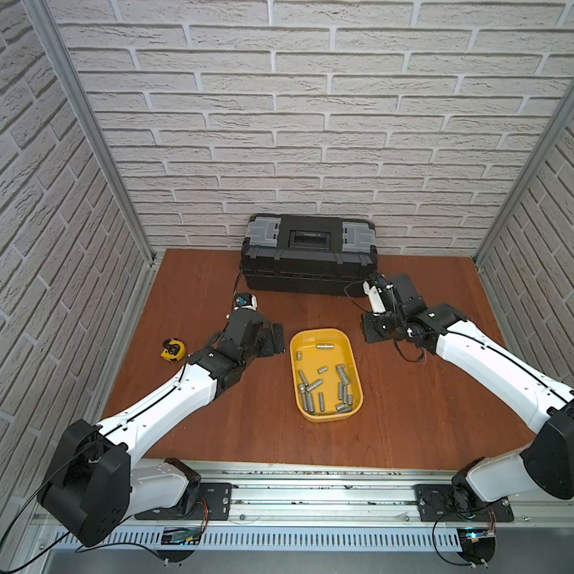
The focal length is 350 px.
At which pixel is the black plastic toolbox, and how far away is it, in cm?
(287, 254), 100.5 cm
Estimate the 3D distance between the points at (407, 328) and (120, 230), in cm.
92.5
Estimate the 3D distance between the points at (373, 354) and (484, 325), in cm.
36.7
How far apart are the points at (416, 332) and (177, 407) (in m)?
0.396
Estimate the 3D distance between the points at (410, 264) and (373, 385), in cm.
49.3
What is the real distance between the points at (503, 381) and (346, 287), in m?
0.319
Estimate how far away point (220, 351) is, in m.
0.654
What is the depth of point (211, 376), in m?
0.571
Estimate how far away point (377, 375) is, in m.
0.956
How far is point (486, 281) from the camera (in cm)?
123.8
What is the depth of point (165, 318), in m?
1.078
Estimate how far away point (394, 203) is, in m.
1.109
